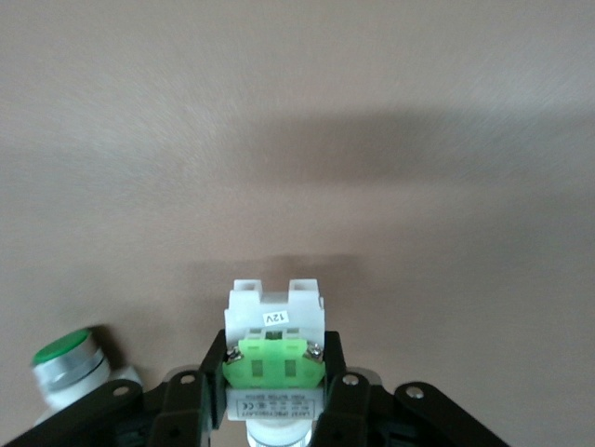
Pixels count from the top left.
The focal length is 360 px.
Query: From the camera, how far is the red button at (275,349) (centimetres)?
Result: The red button at (275,349) sits about 13.1 cm away.
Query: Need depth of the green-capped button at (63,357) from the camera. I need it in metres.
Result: I'd say 0.162 m.
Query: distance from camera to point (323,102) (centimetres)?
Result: Roughly 15.6 cm.
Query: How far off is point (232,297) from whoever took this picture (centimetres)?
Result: The depth is 13.6 cm.
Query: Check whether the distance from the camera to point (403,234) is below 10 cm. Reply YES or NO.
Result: NO
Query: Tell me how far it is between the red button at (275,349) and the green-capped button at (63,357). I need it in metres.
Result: Roughly 0.104 m in a straight line.
